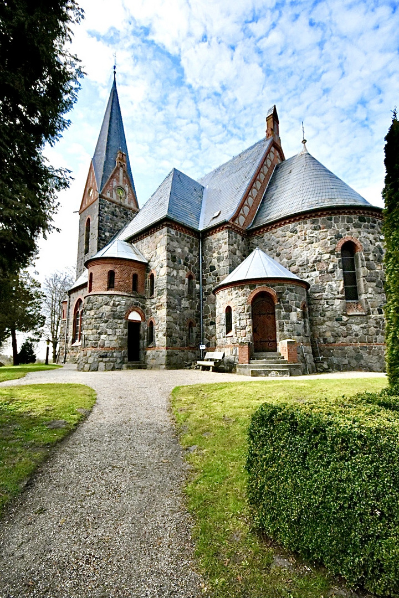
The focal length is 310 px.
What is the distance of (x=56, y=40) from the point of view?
21.8 feet

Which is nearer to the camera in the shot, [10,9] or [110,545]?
[110,545]

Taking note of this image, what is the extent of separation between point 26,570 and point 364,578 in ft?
8.49

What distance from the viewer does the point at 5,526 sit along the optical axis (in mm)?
3014

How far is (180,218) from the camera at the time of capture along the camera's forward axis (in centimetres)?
1777

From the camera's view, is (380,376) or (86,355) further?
(86,355)

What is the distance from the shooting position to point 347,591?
2.18 meters

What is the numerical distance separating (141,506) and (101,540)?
57 cm

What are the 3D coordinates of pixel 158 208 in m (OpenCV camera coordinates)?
(-2.51, -5.50, 18.66)

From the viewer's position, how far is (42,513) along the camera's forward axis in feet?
10.6

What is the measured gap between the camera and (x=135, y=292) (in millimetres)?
17141

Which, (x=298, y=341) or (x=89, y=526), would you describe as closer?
(x=89, y=526)

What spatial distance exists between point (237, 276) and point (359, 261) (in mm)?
5950

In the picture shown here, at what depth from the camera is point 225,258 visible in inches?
663

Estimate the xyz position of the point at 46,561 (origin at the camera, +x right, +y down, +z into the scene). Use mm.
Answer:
(-1285, 2209, 2586)

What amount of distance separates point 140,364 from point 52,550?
44.8 feet

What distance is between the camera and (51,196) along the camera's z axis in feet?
23.1

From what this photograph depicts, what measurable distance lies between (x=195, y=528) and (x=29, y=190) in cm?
634

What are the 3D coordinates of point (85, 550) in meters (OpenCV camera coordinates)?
(-1.01, 2.22, 2.70)

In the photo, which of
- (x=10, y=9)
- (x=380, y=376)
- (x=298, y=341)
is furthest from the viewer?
(x=298, y=341)

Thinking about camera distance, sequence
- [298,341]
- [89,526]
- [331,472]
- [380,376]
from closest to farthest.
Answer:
[331,472]
[89,526]
[380,376]
[298,341]

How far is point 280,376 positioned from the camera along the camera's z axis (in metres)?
11.5

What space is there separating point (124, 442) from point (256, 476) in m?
2.68
